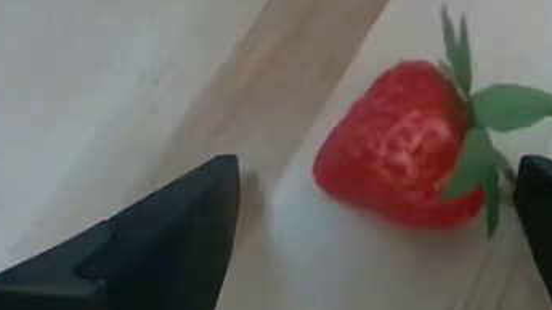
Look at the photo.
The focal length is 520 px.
Operator: Say the move that gets the fingers lined up with the strawberry at <406, 146>. I need it in millimeters.
Robot: right 1 millimetre and up 17 millimetres
